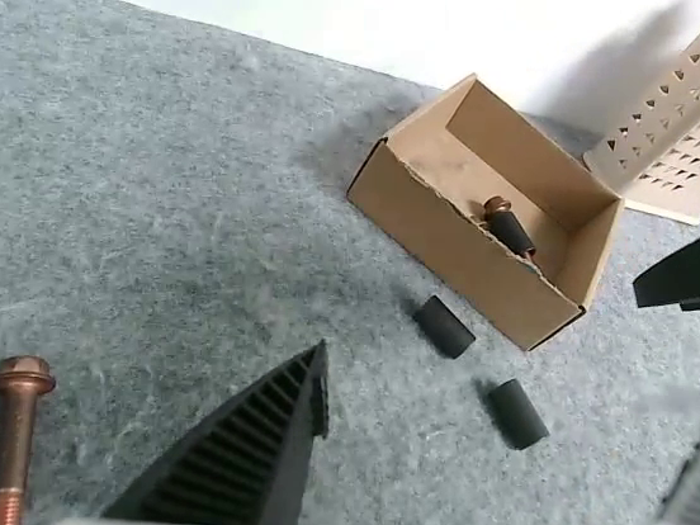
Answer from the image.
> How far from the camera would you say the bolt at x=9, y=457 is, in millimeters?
189
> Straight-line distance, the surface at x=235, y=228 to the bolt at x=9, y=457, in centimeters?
14.8
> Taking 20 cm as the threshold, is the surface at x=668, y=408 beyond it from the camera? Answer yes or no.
Yes.
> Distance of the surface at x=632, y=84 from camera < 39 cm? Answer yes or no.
No.
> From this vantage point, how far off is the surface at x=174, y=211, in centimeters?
29.2
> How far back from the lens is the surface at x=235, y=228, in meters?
0.302
